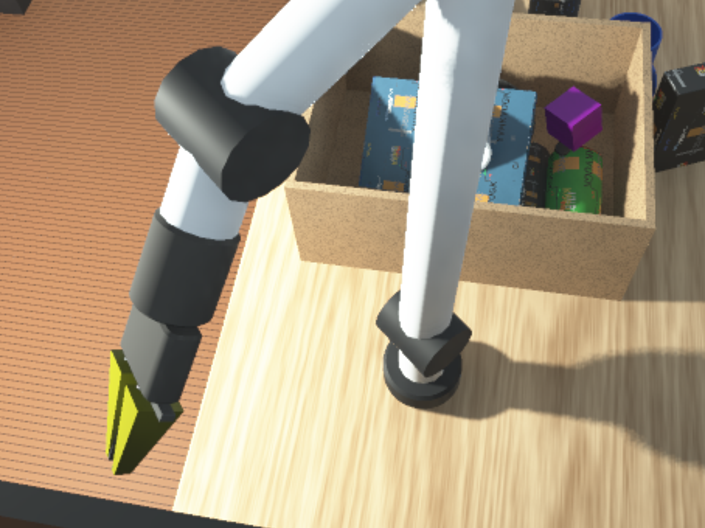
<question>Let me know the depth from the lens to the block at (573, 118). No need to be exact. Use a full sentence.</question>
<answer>The block at (573, 118) is at a depth of 96 cm.</answer>
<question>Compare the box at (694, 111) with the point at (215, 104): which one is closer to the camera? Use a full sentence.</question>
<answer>Of the box at (694, 111) and the point at (215, 104), the one in front from the camera's view is the point at (215, 104).</answer>
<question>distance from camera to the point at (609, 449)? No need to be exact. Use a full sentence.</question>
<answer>Along the camera's viewing axis, the point at (609, 449) is 93 cm out.</answer>
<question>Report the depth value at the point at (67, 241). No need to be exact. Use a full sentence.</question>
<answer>The point at (67, 241) is at a depth of 203 cm.</answer>
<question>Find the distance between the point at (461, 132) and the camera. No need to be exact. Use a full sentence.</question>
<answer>From the lens, the point at (461, 132) is about 57 cm away.</answer>
